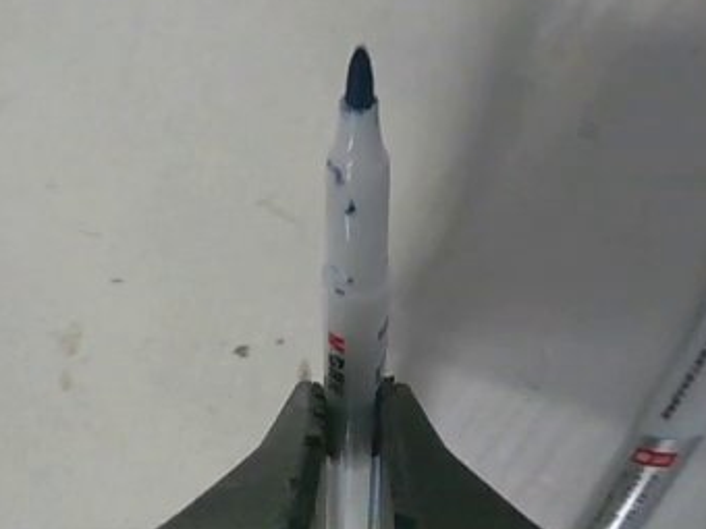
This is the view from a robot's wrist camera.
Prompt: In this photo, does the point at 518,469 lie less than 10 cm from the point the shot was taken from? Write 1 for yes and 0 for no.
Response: 0

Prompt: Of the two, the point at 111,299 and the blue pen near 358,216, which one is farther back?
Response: the point at 111,299

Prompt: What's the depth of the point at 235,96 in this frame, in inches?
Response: 6.2 in

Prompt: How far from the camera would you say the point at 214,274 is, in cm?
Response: 17.6 cm

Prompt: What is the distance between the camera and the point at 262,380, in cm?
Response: 18.2 cm

